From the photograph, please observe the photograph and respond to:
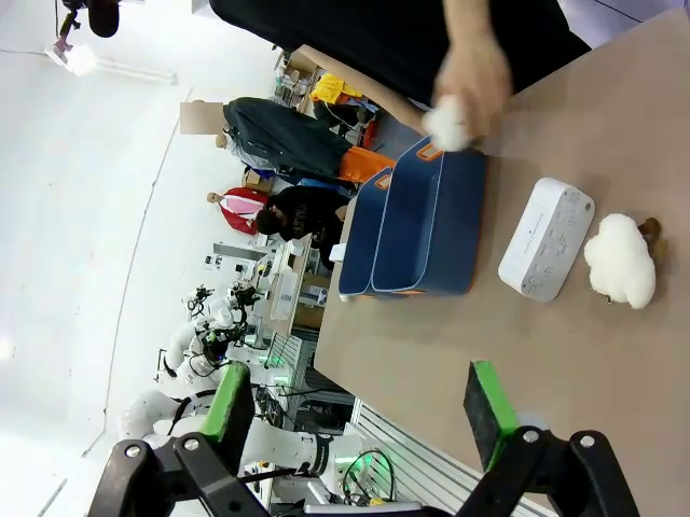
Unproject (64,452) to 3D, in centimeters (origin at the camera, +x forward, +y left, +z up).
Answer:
(373.7, 371.2, -246.4)

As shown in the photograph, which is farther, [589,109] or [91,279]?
[91,279]

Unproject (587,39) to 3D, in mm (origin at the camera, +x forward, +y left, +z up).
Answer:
(1392, -1160, 1092)

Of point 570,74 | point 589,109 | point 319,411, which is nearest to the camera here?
point 589,109

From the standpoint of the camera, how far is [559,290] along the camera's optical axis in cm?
42.2

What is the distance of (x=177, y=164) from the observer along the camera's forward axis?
5010mm

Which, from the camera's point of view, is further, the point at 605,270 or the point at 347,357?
the point at 347,357

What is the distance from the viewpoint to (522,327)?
469 millimetres

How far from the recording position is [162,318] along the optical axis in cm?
483.4

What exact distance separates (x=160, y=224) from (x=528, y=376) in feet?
17.348

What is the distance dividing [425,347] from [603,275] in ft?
1.276

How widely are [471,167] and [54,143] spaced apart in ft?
18.532

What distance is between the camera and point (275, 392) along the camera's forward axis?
2108 mm

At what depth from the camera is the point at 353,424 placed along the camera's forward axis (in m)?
1.212

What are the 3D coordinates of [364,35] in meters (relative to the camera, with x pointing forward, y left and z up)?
(0.638, -0.035, 0.430)

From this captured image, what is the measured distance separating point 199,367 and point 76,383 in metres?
4.404

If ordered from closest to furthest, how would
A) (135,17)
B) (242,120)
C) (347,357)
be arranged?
1. (347,357)
2. (242,120)
3. (135,17)

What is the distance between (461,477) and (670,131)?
69.9cm

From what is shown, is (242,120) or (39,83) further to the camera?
(39,83)

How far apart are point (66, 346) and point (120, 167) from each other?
2.515m

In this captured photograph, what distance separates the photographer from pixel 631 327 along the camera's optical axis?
0.315 metres

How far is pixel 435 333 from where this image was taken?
2.178 feet

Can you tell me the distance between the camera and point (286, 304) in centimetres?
215.5
